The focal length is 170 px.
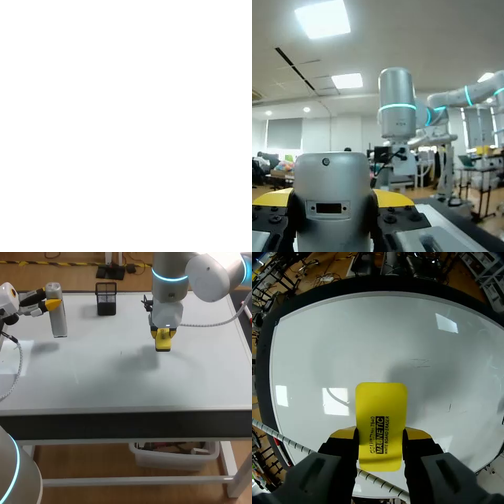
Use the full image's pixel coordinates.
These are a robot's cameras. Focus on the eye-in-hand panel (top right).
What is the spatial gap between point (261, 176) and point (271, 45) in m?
3.991

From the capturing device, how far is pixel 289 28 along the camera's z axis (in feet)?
5.625

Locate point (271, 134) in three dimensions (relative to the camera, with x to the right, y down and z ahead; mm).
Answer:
(-3438, 307, 4674)

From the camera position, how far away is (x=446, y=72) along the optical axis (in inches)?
134.03

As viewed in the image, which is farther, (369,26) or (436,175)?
(436,175)

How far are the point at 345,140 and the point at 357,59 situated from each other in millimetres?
2827

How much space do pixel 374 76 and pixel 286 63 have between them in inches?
71.67

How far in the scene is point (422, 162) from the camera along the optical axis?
4.523m

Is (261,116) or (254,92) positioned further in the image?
(261,116)

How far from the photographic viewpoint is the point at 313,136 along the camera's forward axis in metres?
4.872

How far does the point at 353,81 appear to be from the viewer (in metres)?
3.504

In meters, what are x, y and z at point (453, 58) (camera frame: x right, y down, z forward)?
(1.561, -1.266, 2.884)

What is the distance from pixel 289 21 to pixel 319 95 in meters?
2.614

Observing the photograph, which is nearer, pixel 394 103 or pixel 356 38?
pixel 394 103

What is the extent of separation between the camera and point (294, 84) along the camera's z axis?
333.0cm

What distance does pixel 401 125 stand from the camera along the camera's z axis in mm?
406

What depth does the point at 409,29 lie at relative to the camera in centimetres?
210.9
